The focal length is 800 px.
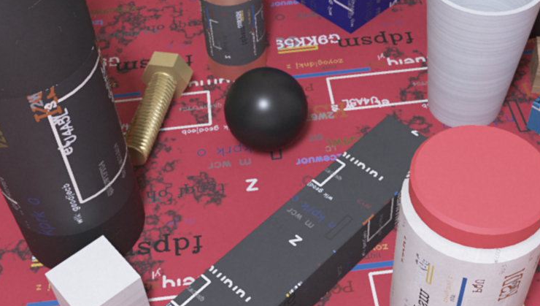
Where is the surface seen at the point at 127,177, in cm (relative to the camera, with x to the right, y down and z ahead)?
(-8.4, 1.5, 47.0)

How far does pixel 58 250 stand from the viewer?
0.472 meters

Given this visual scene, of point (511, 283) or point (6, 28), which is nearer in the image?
point (6, 28)

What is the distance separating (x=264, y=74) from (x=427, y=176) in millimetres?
180

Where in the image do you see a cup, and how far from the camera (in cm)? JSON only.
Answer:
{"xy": [477, 39], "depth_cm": 48.0}

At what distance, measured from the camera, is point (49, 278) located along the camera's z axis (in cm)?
44.4

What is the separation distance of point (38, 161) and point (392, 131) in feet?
0.716

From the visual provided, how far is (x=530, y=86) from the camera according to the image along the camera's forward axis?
576 millimetres

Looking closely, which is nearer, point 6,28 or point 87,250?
point 6,28

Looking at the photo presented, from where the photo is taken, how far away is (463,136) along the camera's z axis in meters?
0.382

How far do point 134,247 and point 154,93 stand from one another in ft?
0.376

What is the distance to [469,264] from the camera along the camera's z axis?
360mm

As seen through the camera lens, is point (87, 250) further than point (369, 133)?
No

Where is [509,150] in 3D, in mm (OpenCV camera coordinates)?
(113, -1, 375)

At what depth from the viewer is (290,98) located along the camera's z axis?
51.3cm

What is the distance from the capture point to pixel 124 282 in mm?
439

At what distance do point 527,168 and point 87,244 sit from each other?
253 mm

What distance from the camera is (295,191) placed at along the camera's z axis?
524 mm

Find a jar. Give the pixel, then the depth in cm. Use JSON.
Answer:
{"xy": [470, 226], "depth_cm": 34.7}

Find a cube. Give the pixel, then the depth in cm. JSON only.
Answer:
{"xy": [99, 285], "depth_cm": 43.9}
